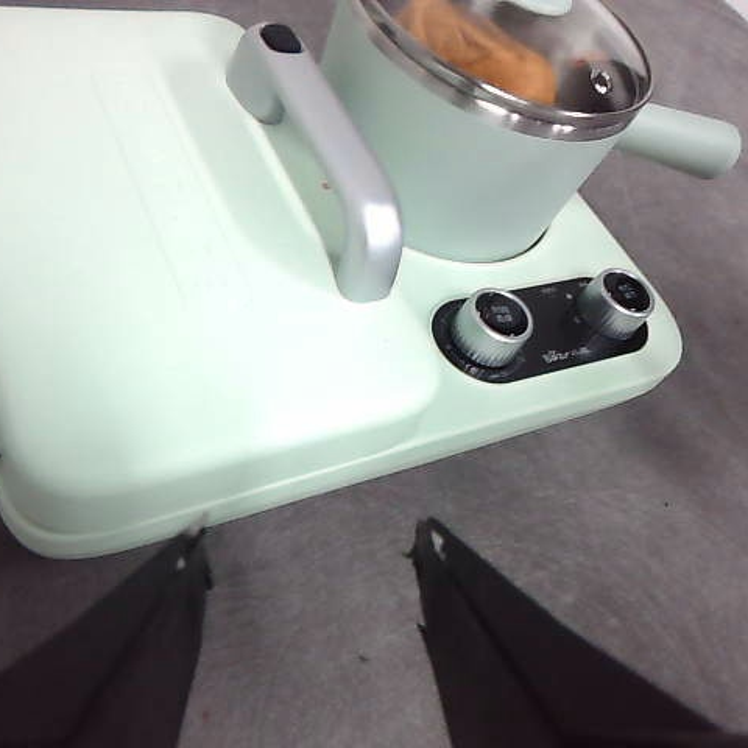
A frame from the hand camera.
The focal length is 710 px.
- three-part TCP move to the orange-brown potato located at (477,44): 3 inches to the right / 4 inches up / 11 inches forward
